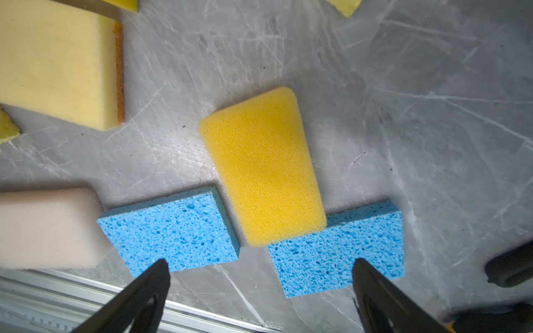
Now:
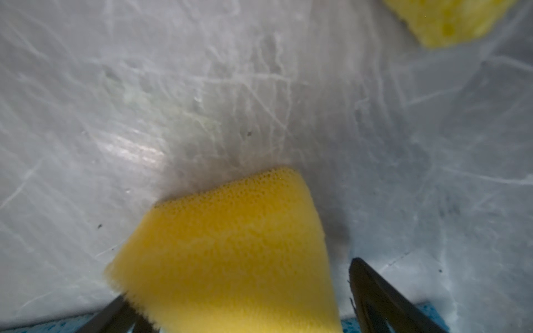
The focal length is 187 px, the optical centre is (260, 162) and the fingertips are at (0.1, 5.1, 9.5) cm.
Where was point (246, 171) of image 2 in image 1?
[262, 90]
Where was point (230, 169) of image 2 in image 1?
[254, 89]
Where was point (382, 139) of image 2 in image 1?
[334, 69]
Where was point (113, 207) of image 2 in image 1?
[192, 113]
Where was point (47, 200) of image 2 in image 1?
[161, 109]
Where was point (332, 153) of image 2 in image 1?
[308, 78]
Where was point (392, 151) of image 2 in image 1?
[341, 77]
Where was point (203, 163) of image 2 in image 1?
[240, 85]
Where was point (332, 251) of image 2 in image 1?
[315, 148]
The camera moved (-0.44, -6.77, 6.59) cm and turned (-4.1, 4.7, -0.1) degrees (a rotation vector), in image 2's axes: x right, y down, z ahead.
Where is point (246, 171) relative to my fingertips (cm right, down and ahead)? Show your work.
In image 1: (262, 90)
Lens distortion: small, but non-square pixels can throw off triangulation
Estimated depth ≈ 7.8 cm
Right of the camera = (x − centre x) × depth / focal length = (246 − 260) × 7.8 / 187 = -0.6 cm
Down from the camera = (y − centre y) × depth / focal length = (171 − 162) × 7.8 / 187 = 0.4 cm
Offset = (right, down, depth) − fingertips = (-0.6, 0.4, 7.8) − (0.1, 5.1, 9.5) = (-0.7, -4.7, -1.7) cm
Between the fingers? no
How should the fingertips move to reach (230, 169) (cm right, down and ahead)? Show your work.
In image 1: (254, 89)
Lens distortion: small, but non-square pixels can throw off triangulation
Estimated depth ≈ 7.8 cm
Right of the camera = (x − centre x) × depth / focal length = (230 − 260) × 7.8 / 187 = -1.3 cm
Down from the camera = (y − centre y) × depth / focal length = (169 − 162) × 7.8 / 187 = 0.3 cm
Offset = (right, down, depth) − fingertips = (-1.3, 0.3, 7.8) − (0.1, 5.1, 9.5) = (-1.4, -4.8, -1.7) cm
Between the fingers? no
